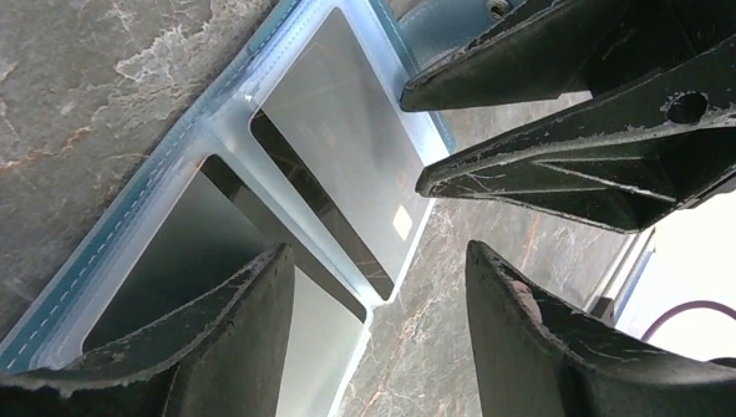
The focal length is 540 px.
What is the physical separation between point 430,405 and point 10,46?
0.214 m

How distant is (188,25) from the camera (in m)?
0.134

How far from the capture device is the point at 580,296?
1.377 feet

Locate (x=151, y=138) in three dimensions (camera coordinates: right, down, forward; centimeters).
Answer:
(-5.2, -1.7, 13.0)

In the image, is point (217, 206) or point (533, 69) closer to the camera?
point (217, 206)

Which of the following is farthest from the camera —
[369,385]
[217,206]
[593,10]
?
[369,385]

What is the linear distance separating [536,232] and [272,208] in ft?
0.742

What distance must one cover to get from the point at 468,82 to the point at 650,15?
0.201 ft

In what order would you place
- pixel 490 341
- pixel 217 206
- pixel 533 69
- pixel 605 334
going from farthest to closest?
pixel 533 69
pixel 217 206
pixel 490 341
pixel 605 334

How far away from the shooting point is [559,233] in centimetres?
36.6

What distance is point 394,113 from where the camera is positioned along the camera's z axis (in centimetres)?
19.0

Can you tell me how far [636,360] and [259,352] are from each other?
69 mm

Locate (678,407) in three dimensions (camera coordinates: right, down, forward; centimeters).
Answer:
(2.6, 1.6, 4.4)

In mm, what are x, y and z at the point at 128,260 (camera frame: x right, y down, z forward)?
(-52, 11, 119)

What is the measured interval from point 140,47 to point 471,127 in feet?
0.533

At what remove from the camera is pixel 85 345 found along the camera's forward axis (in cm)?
11.3

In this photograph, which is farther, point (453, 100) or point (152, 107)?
point (453, 100)

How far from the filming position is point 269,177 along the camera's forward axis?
0.146 metres

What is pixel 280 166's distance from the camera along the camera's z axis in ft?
0.487

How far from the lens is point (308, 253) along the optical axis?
160 millimetres

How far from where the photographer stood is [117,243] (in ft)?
0.395
